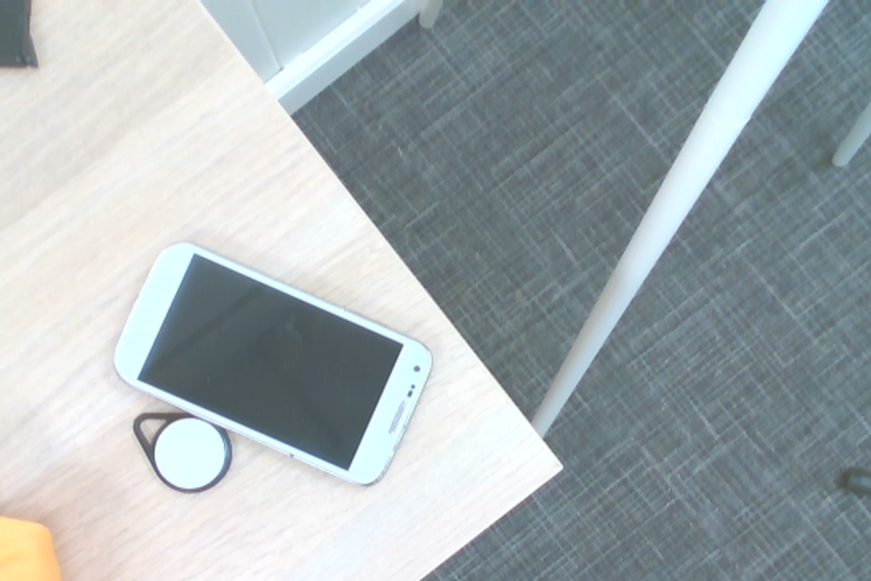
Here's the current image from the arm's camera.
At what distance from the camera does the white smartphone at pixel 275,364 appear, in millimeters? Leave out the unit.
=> 432
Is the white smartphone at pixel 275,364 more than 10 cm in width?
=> Nope.
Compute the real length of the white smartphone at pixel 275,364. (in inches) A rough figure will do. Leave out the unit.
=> 5
